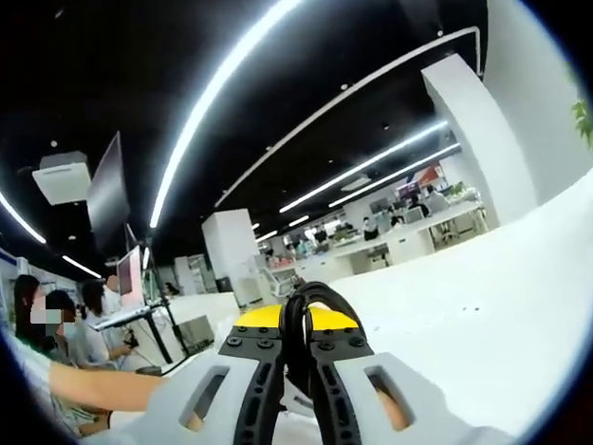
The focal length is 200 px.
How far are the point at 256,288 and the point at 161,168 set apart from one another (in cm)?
323.2

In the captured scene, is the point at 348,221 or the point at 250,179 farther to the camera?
the point at 348,221

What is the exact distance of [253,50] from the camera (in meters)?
1.44

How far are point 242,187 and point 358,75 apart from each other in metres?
3.19

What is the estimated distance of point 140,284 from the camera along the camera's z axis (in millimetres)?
579

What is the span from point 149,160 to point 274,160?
224.7 cm

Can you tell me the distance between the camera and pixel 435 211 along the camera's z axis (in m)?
3.16

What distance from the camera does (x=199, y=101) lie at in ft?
5.20

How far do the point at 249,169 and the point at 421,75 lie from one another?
11.052ft

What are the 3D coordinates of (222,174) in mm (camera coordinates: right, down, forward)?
(-1397, -913, 3544)

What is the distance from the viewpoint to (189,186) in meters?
3.50

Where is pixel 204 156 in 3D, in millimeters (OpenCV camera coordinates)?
(-1480, -1067, 2872)

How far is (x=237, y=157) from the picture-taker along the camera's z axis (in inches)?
126.71

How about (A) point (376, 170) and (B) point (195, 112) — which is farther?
(A) point (376, 170)

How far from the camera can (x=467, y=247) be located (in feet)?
1.90

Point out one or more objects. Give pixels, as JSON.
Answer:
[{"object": "pale pillar", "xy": [473, 136]}]

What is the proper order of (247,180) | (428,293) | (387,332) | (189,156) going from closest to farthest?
(387,332)
(428,293)
(189,156)
(247,180)

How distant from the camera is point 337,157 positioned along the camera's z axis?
160.40 inches
